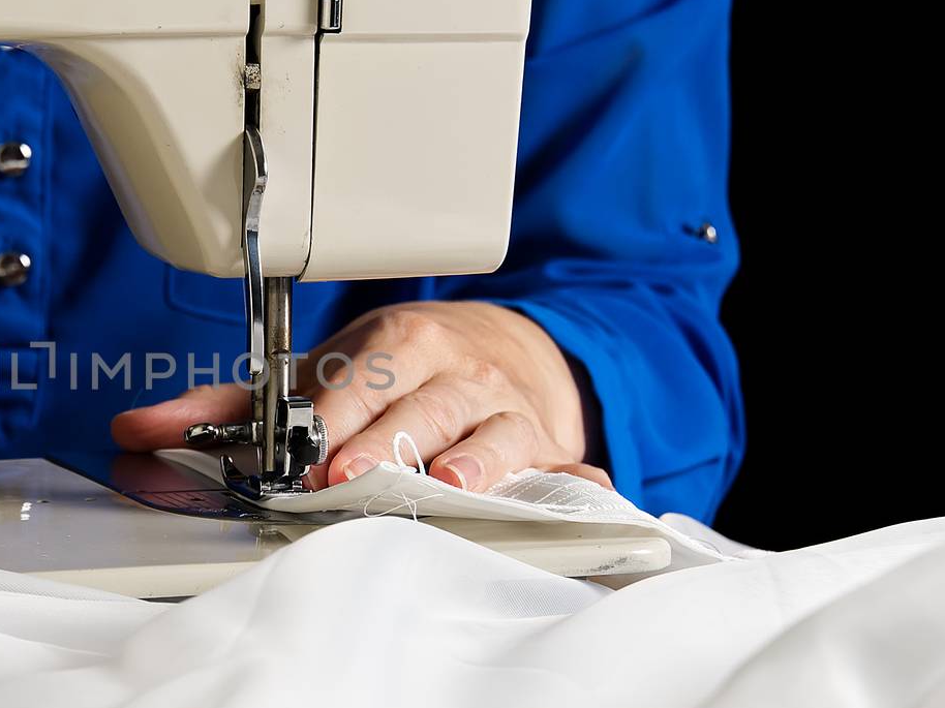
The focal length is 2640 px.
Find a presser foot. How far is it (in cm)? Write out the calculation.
Position in the image: (271, 461)
Edges: (190, 447), (326, 441)
Size in the image = sqrt((326 - 190)^2 + (447 - 441)^2) = 136 px
True size: about 3.9 cm
Depth = focal length * true size / size in the image = 2640 * 3.9 / 136 = 75.7 cm
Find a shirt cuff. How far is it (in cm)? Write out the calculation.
Position in the image: (600, 387)
Edges: (536, 301), (643, 494)
Size in the image = sqrt((643 - 536)^2 + (494 - 301)^2) = 221 px
True size: about 7.4 cm
Depth = focal length * true size / size in the image = 2640 * 7.4 / 221 = 88.4 cm
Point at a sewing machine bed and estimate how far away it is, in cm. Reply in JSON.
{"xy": [109, 519], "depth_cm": 73.1}
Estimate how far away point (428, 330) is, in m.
0.842
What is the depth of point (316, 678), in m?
0.545
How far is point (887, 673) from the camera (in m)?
0.497
